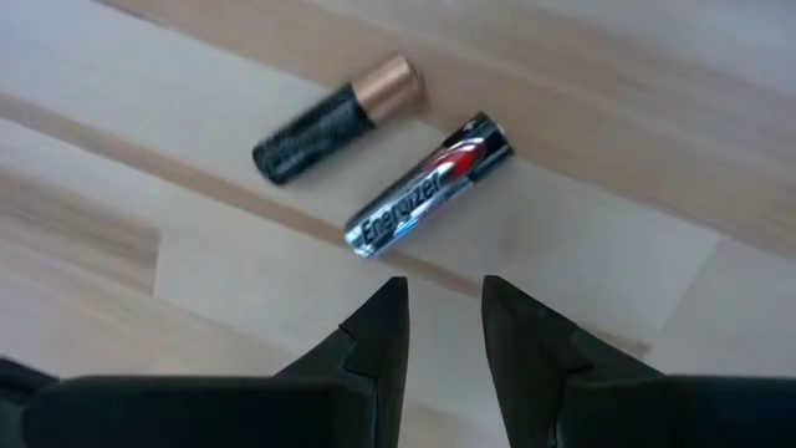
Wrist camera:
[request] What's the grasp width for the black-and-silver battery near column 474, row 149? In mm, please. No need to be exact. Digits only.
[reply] 11
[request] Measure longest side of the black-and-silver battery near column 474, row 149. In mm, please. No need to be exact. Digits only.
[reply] 50
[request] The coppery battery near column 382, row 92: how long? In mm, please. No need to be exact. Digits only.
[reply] 50
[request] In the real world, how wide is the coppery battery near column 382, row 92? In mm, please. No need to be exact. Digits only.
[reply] 13
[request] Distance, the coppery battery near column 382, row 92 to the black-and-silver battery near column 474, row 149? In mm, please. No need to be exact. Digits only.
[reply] 28
